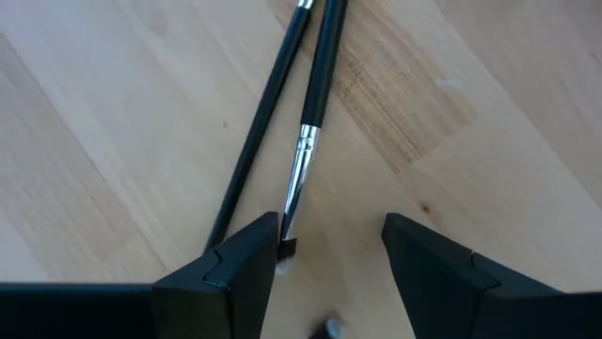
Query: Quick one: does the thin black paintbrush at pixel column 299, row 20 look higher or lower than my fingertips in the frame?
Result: The thin black paintbrush at pixel column 299, row 20 is higher in the frame.
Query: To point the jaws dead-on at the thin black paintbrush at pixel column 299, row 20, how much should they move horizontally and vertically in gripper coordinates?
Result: Aligning the claw with the thin black paintbrush at pixel column 299, row 20 in the gripper's own frame takes 0.012 meters left and 0.068 meters up.
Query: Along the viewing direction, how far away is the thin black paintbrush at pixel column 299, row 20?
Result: That's 0.097 meters.
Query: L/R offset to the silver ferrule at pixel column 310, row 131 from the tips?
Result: That's 0.008 meters left.
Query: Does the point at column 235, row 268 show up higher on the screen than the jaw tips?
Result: No.
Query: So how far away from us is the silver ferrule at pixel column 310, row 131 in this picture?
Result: The camera is 0.099 meters from the silver ferrule at pixel column 310, row 131.
